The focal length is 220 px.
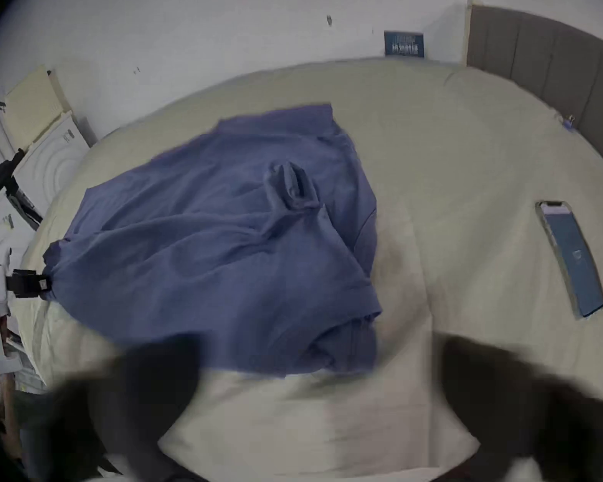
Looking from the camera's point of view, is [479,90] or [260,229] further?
[479,90]

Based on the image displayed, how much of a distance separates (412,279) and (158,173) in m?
0.430

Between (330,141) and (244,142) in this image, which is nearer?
(330,141)

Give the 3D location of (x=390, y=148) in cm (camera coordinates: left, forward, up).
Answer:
(-10.7, 23.6, 11.3)

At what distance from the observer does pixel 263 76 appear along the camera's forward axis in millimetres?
614

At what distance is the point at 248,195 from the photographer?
0.857ft

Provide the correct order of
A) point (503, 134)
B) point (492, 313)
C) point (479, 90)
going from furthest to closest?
point (479, 90) > point (503, 134) > point (492, 313)

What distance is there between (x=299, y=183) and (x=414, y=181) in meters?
0.127

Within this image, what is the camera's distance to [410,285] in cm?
14.8

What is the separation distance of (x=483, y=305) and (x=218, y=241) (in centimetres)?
25.8

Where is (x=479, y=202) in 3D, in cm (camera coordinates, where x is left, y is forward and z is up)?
(-17.8, 16.9, 3.8)

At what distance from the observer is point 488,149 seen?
0.663 ft

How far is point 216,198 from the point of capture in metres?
0.278

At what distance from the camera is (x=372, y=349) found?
13.9cm

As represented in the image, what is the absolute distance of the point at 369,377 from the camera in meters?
0.121

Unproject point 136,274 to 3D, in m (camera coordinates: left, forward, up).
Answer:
(0.218, 0.234, -0.046)

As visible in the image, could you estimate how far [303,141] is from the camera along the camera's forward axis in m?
0.269

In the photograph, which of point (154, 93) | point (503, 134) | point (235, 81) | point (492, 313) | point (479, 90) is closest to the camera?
point (492, 313)

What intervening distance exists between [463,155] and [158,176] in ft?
1.579

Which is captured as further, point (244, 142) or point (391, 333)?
point (244, 142)

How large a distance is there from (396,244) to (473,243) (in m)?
0.072

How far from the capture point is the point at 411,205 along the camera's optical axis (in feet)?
0.610

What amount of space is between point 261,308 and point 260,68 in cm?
99.8
